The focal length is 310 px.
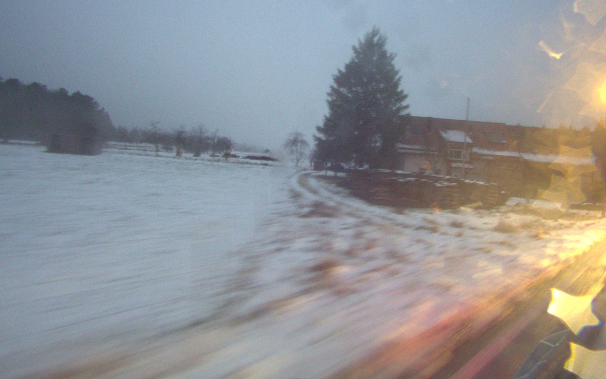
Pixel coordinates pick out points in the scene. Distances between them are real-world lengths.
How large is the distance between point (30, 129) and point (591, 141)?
326 ft

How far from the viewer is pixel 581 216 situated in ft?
54.4

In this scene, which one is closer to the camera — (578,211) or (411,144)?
(578,211)

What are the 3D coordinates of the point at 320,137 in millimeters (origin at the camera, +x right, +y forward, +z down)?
(2584, 37049, -5519)

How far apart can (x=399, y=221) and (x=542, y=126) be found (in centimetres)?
4070

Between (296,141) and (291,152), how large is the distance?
2.50 m

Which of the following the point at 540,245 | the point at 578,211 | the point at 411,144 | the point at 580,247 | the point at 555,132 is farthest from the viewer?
the point at 555,132

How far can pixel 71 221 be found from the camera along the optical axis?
8385 mm

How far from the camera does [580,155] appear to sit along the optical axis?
37.5 m

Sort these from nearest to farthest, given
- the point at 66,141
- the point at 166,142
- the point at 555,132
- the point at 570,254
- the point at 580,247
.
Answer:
the point at 570,254
the point at 580,247
the point at 555,132
the point at 66,141
the point at 166,142

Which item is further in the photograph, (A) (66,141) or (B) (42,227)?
(A) (66,141)

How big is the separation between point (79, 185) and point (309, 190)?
1221 cm

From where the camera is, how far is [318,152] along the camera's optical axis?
38.9m

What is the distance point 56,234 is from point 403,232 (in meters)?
9.39

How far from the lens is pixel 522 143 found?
38580mm

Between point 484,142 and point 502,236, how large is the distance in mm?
33335

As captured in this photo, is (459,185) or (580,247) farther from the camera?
(459,185)

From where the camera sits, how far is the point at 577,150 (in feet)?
125

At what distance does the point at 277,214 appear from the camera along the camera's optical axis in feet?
36.6

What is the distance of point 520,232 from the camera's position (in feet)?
34.3

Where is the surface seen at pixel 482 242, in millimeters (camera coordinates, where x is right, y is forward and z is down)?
(5185, 8872, 1535)

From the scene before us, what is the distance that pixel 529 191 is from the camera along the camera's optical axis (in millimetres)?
24025

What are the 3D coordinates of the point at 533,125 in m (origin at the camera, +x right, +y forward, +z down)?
(30.45, 40.68, -7.50)
